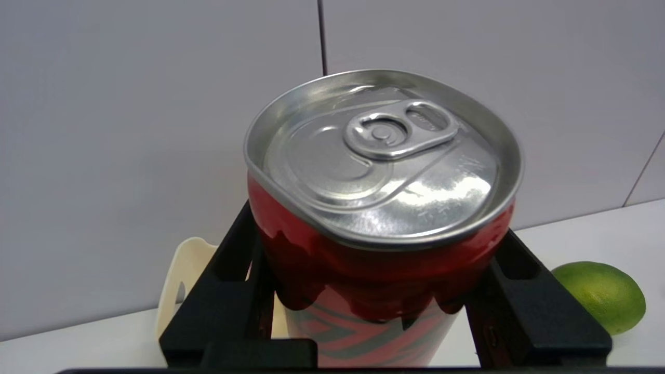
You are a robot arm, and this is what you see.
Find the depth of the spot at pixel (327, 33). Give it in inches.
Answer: 10.1 in
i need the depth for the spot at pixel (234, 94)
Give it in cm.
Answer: 26.8 cm
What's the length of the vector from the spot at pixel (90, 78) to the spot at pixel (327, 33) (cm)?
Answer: 17.7 cm
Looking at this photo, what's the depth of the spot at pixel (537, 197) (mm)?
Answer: 418 mm
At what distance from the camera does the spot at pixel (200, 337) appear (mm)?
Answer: 70 mm
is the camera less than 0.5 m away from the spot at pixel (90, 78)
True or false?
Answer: True
